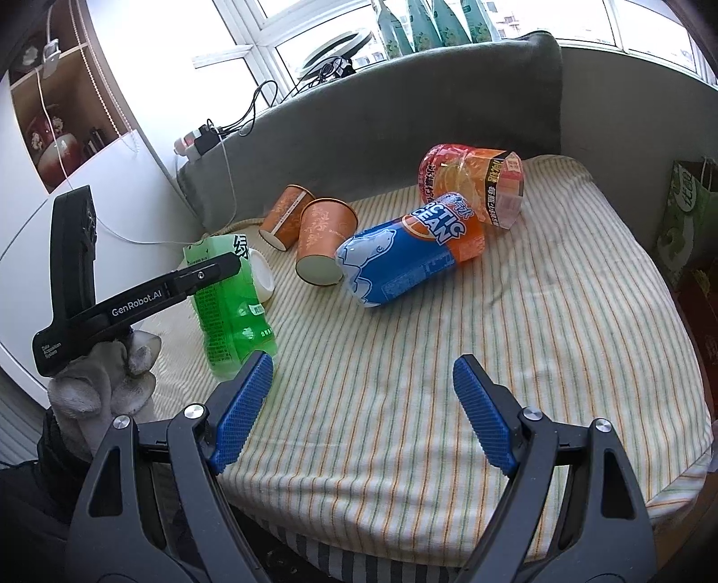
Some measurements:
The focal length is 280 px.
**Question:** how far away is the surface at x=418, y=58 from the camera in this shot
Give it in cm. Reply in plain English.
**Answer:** Seen from the camera, the surface at x=418, y=58 lies at a depth of 29.9 cm.

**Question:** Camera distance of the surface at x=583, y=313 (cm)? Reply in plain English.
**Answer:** From where the picture was taken, the surface at x=583, y=313 is about 15.8 cm away.

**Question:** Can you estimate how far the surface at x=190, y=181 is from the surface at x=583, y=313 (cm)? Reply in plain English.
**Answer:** distance from the surface at x=583, y=313 to the surface at x=190, y=181 is roughly 76.6 cm

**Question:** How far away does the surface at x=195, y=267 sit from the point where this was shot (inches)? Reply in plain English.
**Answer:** The distance from the camera to the surface at x=195, y=267 is 6.6 in.

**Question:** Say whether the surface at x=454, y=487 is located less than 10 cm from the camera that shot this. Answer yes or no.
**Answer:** No

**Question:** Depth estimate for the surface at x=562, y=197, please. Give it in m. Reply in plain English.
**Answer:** From where the picture was taken, the surface at x=562, y=197 is about 0.244 m away.

